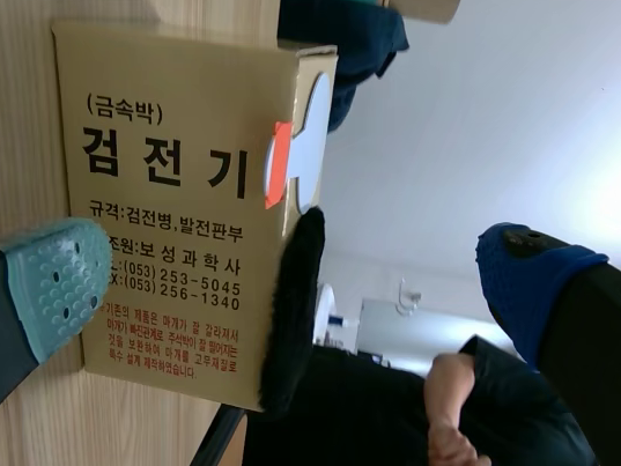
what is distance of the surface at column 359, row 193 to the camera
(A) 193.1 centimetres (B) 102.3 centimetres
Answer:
A
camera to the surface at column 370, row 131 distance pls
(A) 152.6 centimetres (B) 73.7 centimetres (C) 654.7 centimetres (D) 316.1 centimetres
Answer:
A
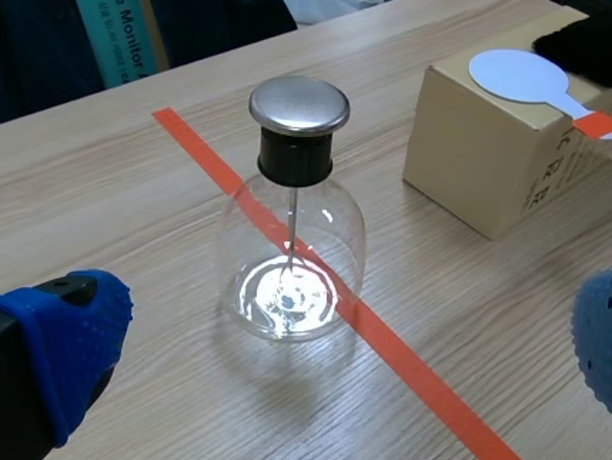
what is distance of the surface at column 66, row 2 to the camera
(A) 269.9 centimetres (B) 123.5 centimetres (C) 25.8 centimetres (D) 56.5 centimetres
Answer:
D
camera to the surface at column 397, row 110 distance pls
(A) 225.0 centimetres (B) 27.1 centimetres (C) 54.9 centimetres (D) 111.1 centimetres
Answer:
C
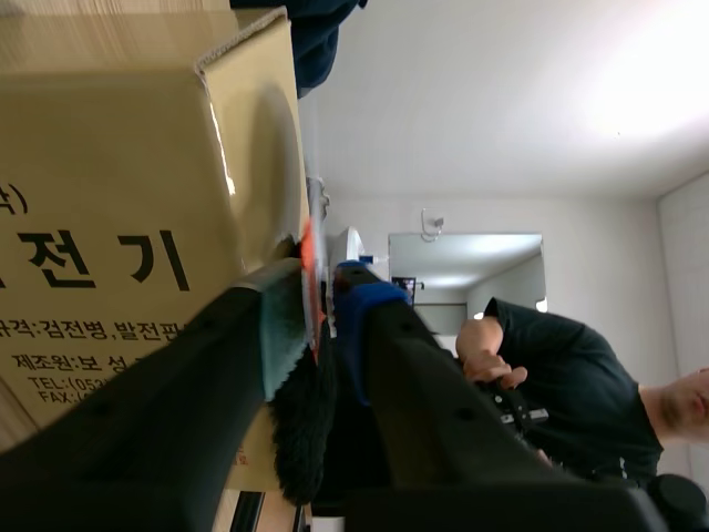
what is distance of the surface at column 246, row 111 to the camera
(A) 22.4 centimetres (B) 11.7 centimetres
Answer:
B
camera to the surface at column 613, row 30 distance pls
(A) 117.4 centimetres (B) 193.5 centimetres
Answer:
A
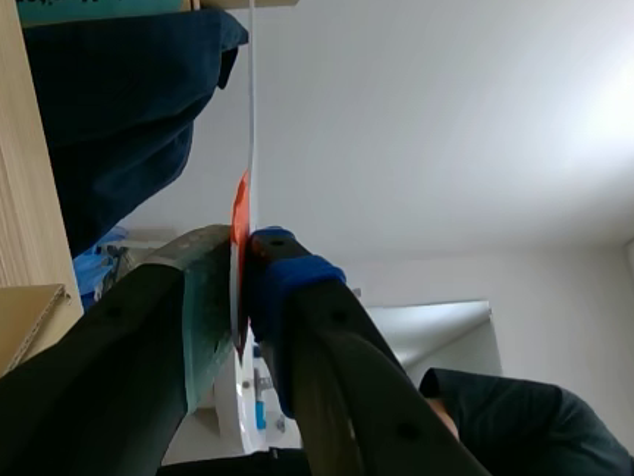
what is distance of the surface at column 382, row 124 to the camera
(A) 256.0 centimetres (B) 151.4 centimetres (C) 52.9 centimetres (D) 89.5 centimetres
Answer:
B
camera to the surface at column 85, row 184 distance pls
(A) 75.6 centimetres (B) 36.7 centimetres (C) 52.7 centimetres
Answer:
C
